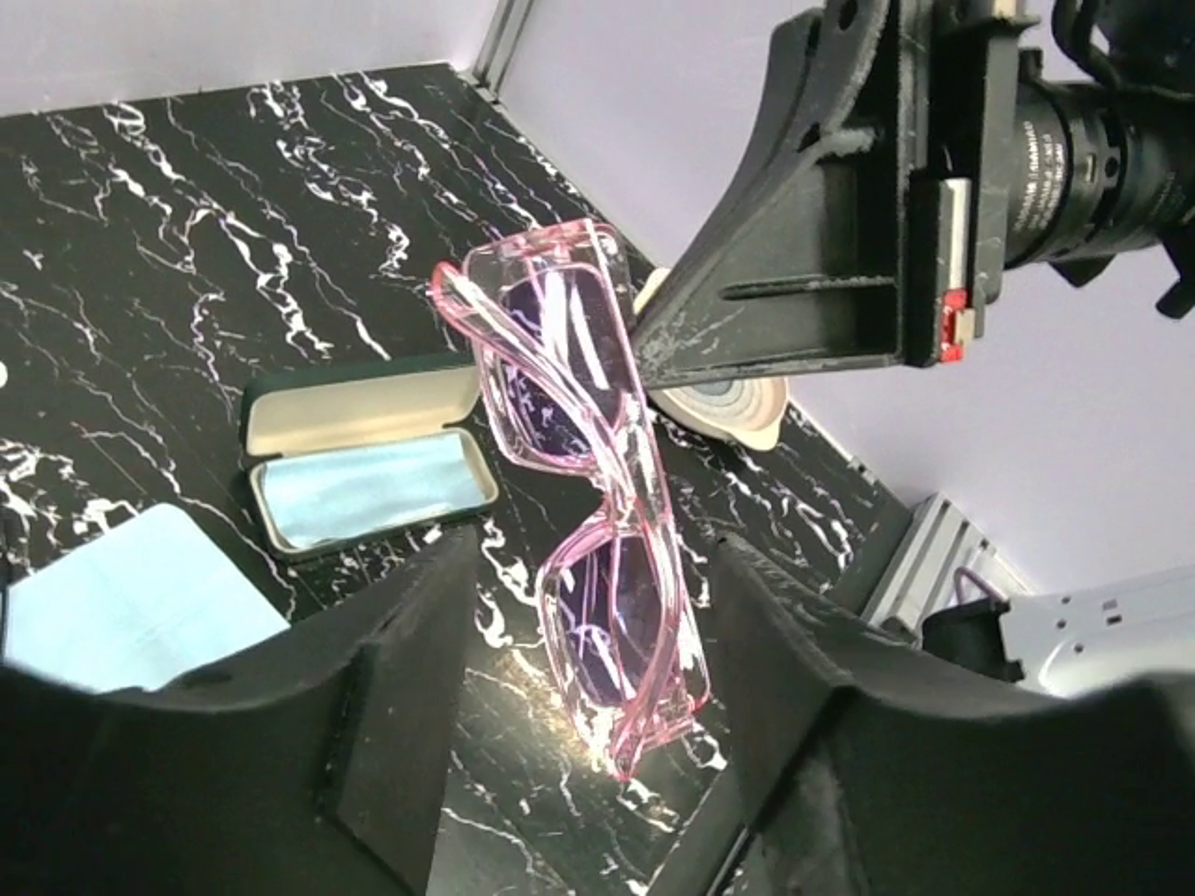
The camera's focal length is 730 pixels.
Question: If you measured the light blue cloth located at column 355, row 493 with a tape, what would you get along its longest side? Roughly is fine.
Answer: 14 centimeters

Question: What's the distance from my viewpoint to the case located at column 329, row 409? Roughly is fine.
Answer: 46 centimeters

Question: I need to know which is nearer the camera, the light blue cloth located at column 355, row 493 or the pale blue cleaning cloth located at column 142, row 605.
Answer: the pale blue cleaning cloth

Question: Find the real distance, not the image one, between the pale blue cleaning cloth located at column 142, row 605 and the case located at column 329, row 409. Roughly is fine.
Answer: 15 centimeters

